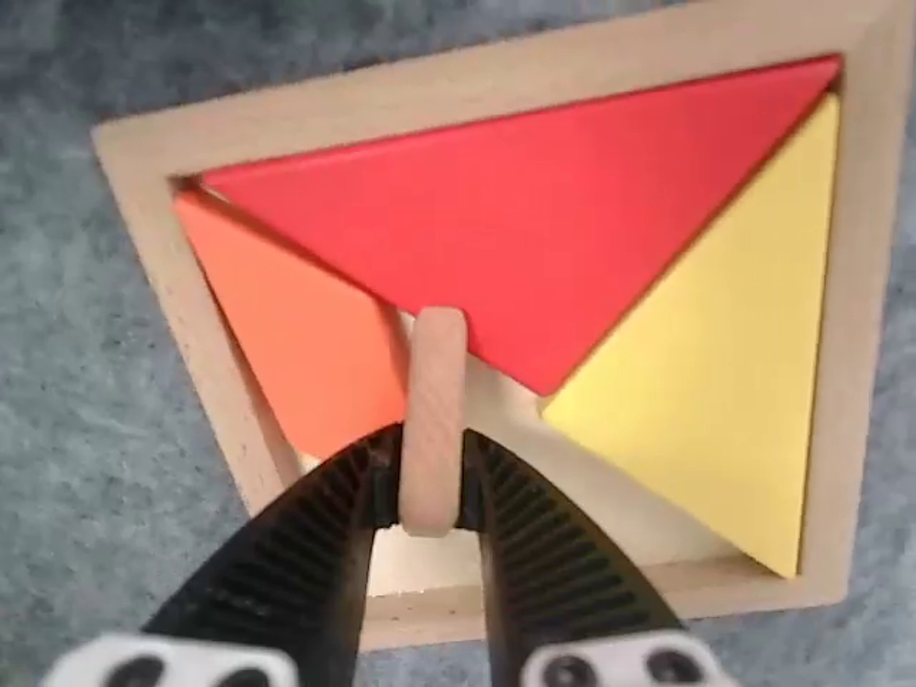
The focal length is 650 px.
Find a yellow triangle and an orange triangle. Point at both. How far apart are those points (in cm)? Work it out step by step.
Yellow triangle: pixel (730, 388), depth ≈ 12.1 cm
Orange triangle: pixel (294, 345), depth ≈ 11.7 cm
Difference in the image plane ≈ 8.1 cm
Depth difference = 12.1 - 11.7 = 0.4 cm
Total distance = √(difference in the image plane² + depth difference²) = √(8.1² + 0.4²) = 8.1 cm
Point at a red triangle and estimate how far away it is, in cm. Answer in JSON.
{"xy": [530, 231], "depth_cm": 10.8}
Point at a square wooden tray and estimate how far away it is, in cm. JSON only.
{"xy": [487, 75], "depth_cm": 9.7}
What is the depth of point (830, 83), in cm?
9.9
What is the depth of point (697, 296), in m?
0.112
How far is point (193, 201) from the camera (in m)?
0.106
